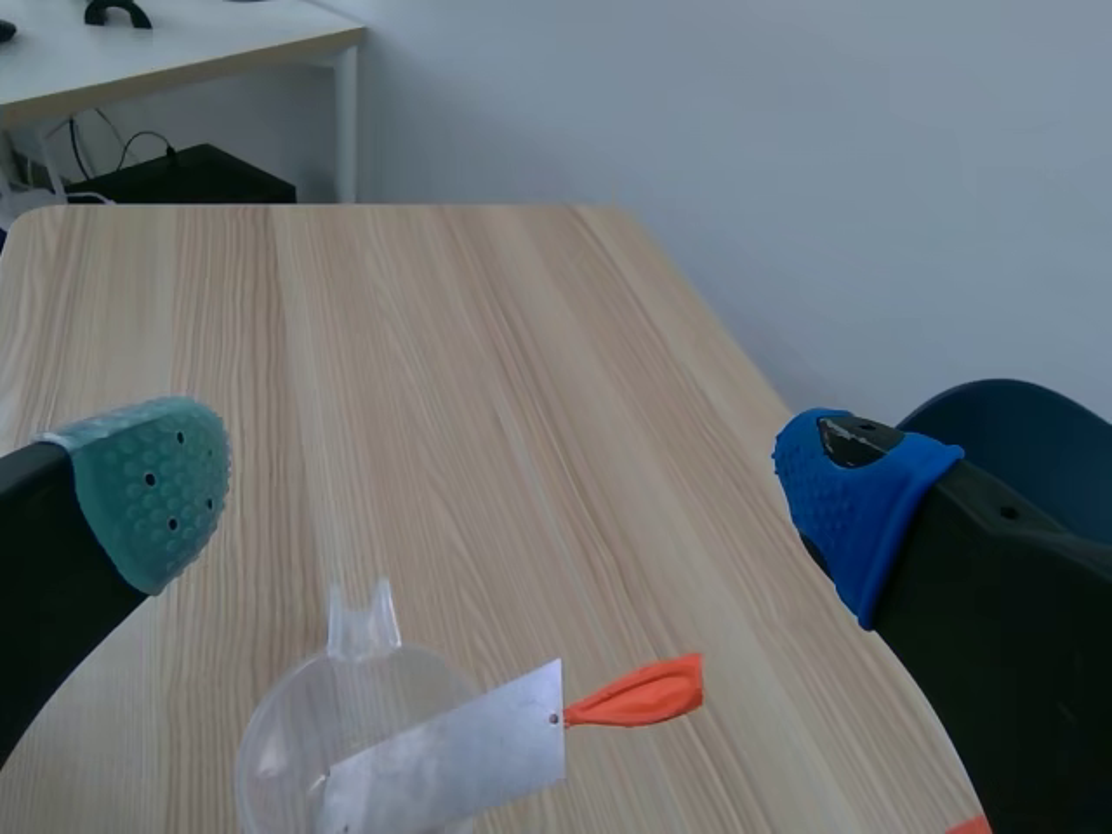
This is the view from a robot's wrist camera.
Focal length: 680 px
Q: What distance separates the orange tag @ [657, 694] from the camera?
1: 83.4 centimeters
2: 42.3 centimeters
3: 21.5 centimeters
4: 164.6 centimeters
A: 3
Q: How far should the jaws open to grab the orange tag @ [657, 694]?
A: 1.6 centimeters
